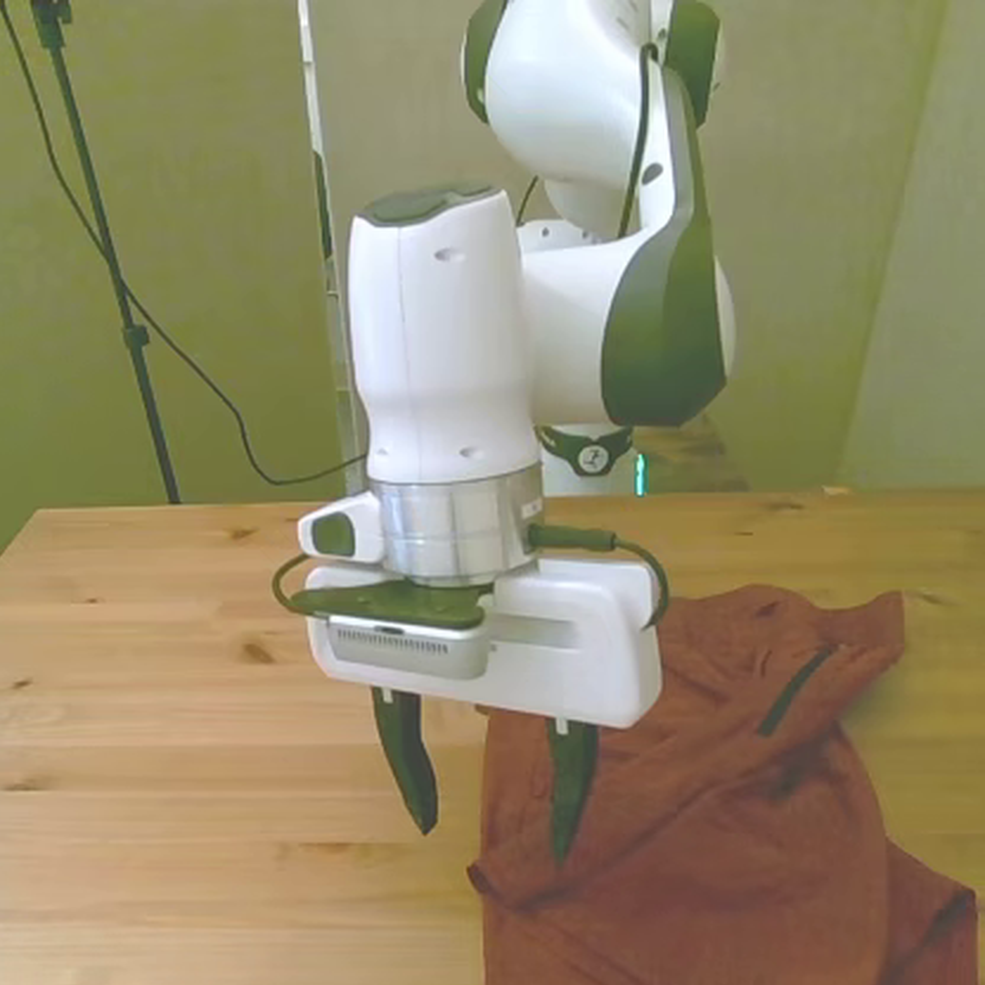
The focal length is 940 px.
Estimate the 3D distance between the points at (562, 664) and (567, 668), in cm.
0.3
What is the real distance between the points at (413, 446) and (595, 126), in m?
0.28
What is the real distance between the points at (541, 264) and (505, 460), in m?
0.12
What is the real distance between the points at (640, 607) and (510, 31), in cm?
39.9
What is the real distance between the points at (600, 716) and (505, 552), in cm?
9.1
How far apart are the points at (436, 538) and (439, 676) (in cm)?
9.1
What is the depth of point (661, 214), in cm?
50.3
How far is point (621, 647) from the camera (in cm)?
43.6
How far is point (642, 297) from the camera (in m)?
0.46
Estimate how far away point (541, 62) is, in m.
0.58
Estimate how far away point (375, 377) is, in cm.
43.1
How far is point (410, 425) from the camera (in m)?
0.43
